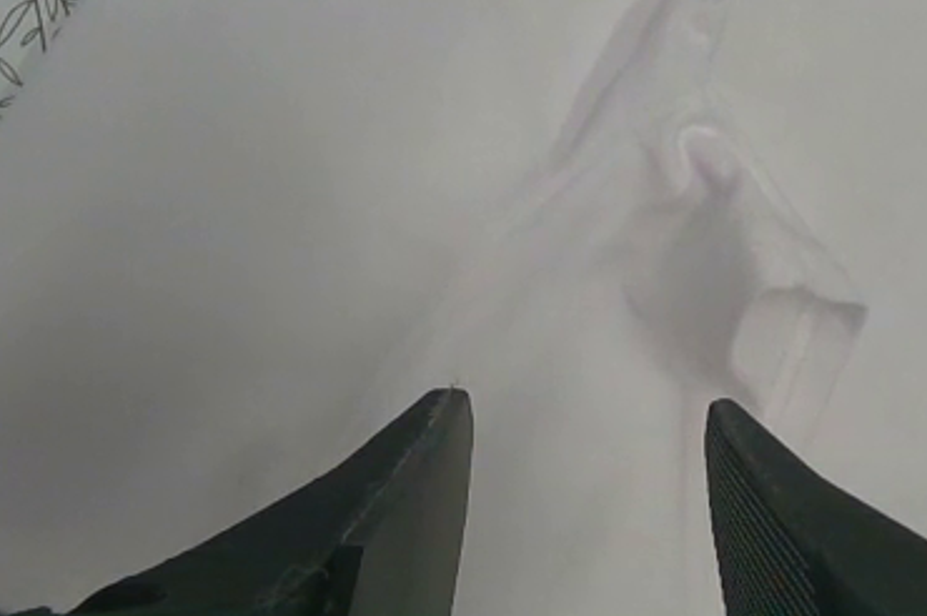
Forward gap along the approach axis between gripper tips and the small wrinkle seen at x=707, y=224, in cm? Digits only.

8.1

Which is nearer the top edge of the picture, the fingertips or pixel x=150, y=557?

the fingertips

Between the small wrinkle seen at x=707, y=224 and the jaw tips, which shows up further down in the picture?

the jaw tips

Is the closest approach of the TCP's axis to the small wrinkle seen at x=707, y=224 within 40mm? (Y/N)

N

